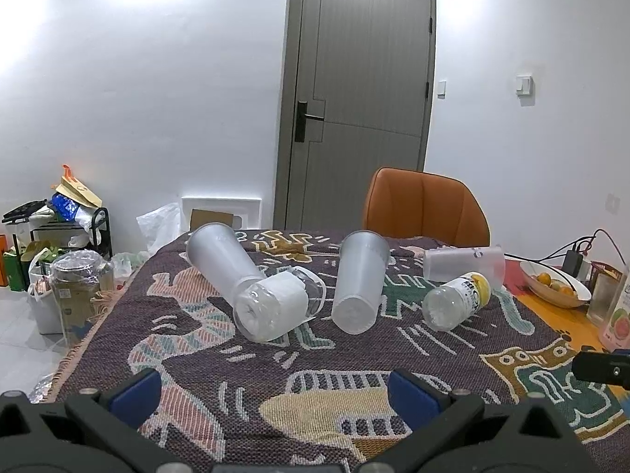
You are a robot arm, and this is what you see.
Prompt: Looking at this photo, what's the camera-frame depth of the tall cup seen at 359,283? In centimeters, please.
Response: Close to 43.0 centimeters.

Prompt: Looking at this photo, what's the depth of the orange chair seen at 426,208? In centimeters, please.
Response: Close to 104.2 centimeters.

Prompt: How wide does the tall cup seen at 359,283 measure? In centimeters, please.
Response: 6.6 centimeters

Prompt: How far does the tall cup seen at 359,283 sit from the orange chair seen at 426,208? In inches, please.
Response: 30.3 inches or so.

